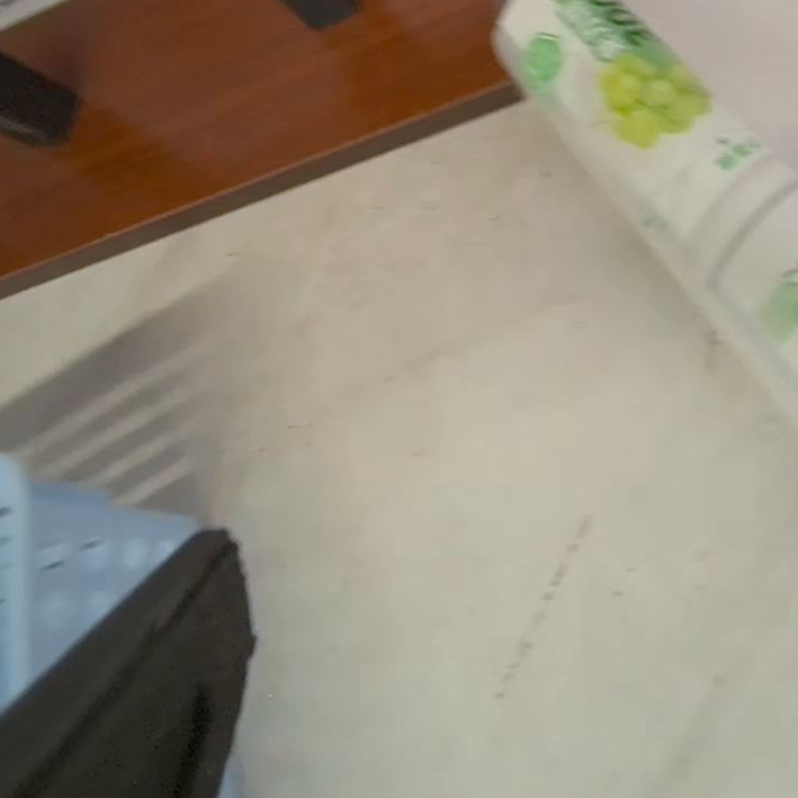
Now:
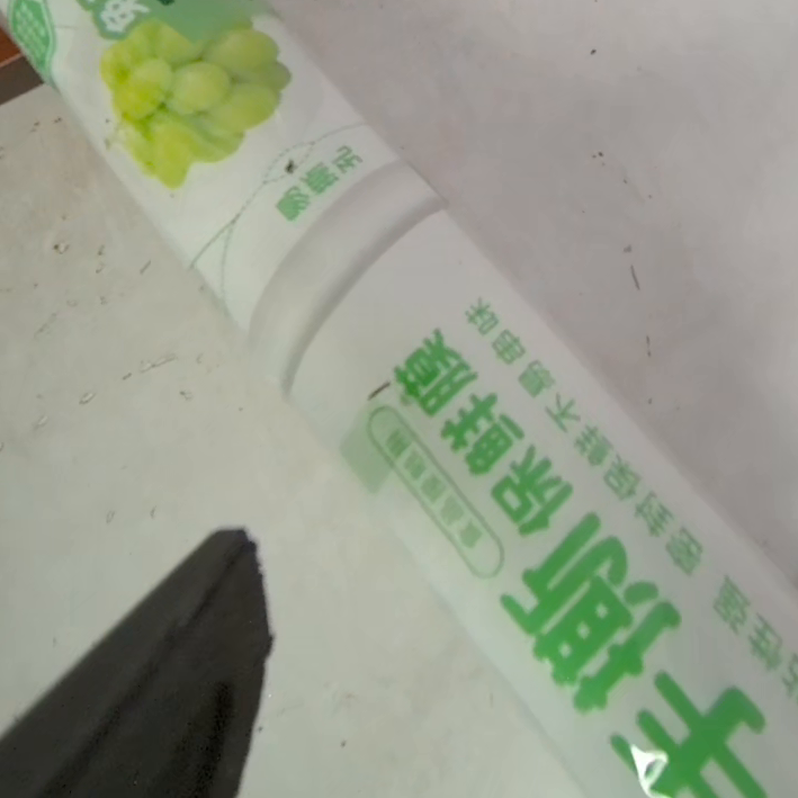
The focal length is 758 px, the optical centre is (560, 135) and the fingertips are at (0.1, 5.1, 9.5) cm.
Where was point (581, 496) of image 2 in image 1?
out of view
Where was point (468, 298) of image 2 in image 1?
out of view
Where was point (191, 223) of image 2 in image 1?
[653, 171]
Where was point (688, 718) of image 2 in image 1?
out of view
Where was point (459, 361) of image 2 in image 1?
out of view
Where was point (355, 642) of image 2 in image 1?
[712, 510]
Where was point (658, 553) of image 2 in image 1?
out of view
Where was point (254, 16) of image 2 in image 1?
[681, 61]
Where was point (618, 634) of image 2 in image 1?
out of view
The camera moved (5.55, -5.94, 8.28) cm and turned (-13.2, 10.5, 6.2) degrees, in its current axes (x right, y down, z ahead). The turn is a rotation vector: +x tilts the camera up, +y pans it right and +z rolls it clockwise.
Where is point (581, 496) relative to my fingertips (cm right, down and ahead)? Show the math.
Match in image 1: out of view, so can't triangulate
Estimated depth ≈ 12.4 cm
Right of the camera ≈ 0.3 cm
Down from the camera ≈ 5.5 cm
Offset = (right, down, depth) − fingertips = (0.3, 5.5, 12.4) − (0.1, 5.1, 9.5) = (0.2, 0.4, 2.9) cm
Between the fingers? no
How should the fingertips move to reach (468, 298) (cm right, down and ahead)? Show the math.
Match in image 1: out of view, so can't triangulate
Estimated depth ≈ 13.5 cm
Right of the camera ≈ -1.6 cm
Down from the camera ≈ 2.7 cm
Offset = (right, down, depth) − fingertips = (-1.6, 2.7, 13.5) − (0.1, 5.1, 9.5) = (-1.7, -2.4, 4.0) cm
Between the fingers? no
